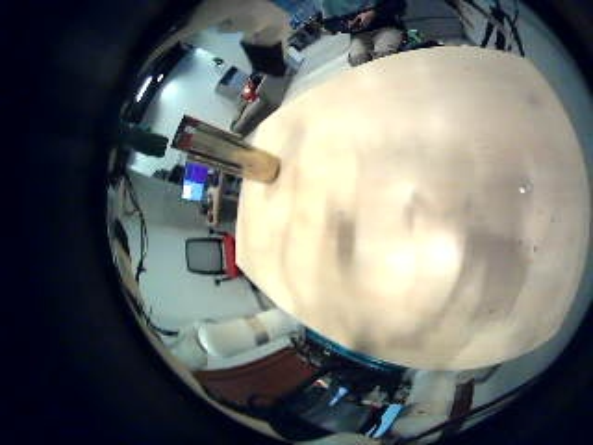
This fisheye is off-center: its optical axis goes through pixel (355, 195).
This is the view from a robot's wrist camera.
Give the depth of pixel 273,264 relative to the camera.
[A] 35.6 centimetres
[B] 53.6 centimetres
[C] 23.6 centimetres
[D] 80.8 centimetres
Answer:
[A]
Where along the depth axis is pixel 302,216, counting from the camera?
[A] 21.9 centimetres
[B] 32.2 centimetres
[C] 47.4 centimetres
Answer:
[B]
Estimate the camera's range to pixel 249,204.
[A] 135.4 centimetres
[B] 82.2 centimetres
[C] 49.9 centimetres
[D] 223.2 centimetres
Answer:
[C]
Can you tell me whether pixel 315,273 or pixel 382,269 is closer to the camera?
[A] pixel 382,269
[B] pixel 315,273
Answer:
[A]
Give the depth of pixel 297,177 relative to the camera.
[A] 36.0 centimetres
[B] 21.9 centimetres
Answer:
[A]
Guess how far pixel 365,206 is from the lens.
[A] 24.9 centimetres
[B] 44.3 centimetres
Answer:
[A]
